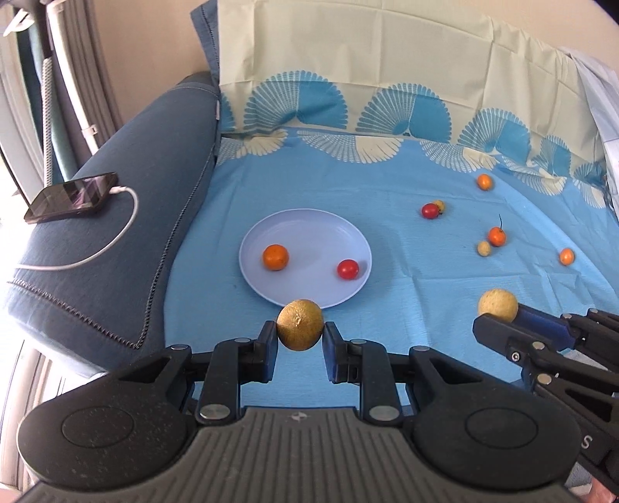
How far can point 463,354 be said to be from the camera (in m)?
0.339

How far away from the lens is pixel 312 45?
0.546m

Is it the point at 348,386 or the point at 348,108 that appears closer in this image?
the point at 348,386

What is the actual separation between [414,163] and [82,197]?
26.51 inches

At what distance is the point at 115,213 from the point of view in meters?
0.304

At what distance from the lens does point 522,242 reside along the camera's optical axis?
0.478 meters

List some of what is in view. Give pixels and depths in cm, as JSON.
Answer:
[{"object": "brownish-yellow fruit", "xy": [300, 324], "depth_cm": 13.8}, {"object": "plate", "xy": [306, 232], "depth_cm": 47.5}]

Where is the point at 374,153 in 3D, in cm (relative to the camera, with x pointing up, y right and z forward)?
(26.0, 17.8, 65.5)

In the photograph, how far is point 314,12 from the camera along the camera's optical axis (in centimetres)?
49.3

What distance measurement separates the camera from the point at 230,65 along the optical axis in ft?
1.871

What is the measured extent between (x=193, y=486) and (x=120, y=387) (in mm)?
40

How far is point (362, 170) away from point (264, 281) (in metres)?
0.356

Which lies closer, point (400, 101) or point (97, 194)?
point (97, 194)

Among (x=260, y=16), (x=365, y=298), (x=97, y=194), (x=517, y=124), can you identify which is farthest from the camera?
(x=517, y=124)

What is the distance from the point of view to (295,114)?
2.151 feet

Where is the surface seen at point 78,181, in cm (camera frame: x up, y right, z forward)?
(11.2, -32.2, 31.1)

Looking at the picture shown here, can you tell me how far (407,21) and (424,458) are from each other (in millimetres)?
799

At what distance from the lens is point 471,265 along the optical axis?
44.4 cm
